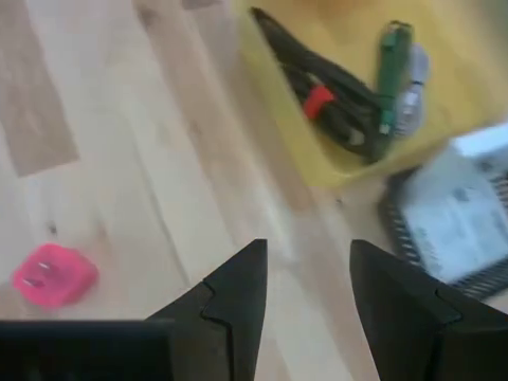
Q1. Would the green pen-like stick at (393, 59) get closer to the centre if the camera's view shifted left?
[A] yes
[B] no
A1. B

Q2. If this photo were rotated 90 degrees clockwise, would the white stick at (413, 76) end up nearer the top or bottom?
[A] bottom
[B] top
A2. A

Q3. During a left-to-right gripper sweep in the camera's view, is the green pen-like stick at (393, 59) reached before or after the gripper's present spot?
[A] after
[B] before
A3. A

